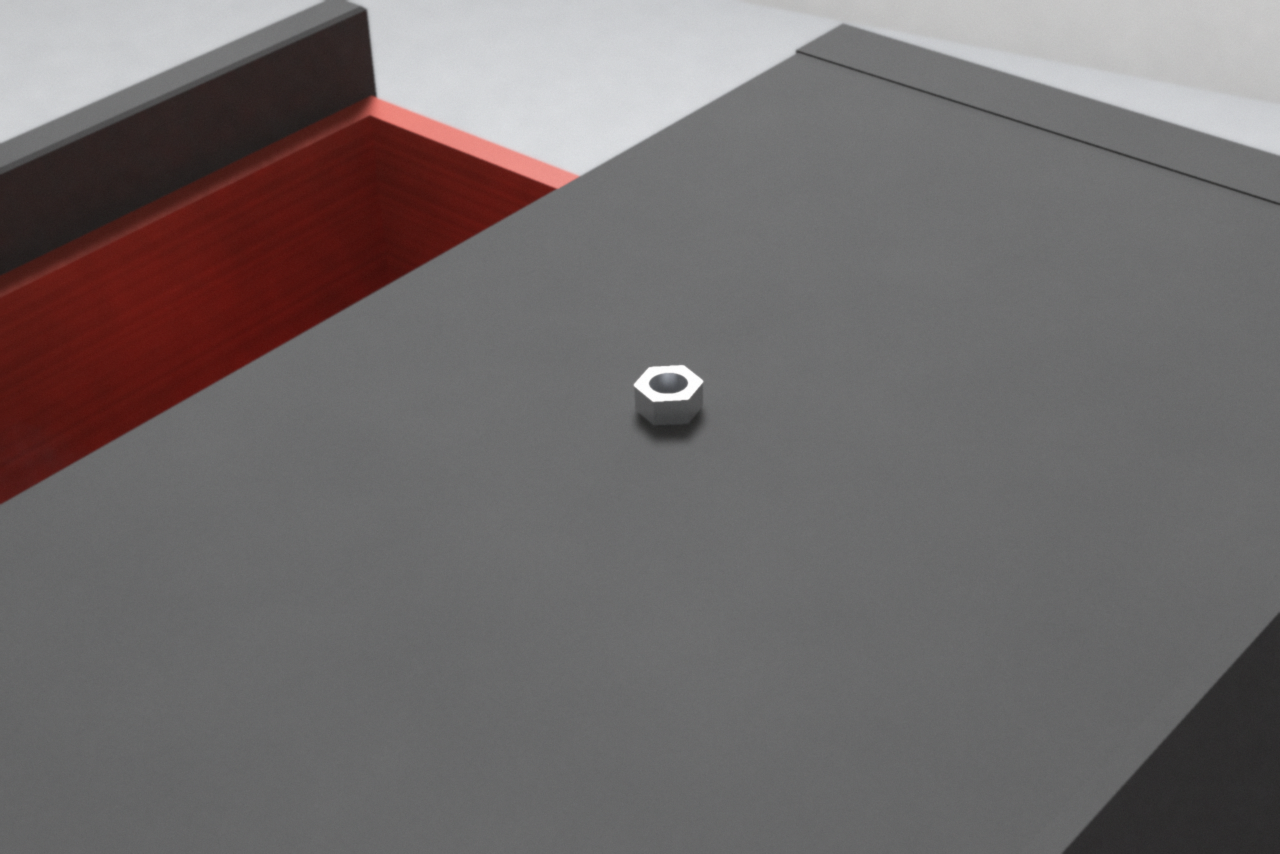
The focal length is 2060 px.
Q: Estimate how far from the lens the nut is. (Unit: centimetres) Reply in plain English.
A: Relative to the camera, the nut sits at a depth of 33 centimetres.
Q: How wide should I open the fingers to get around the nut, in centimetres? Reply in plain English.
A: The nut has a width of 1 centimetre.
